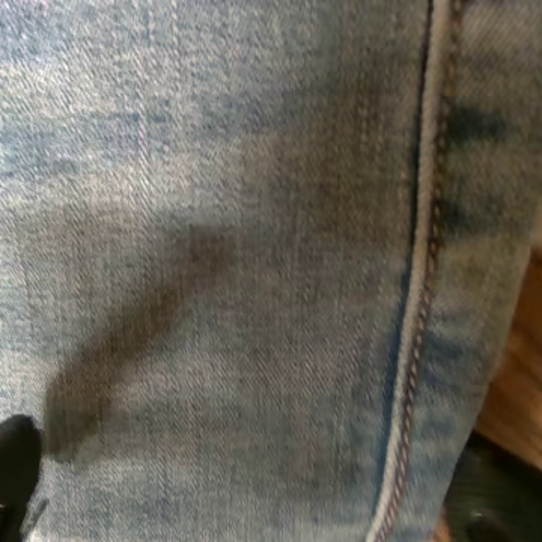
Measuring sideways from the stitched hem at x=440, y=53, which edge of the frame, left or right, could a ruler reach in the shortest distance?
right

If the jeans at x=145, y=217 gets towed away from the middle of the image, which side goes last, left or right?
right

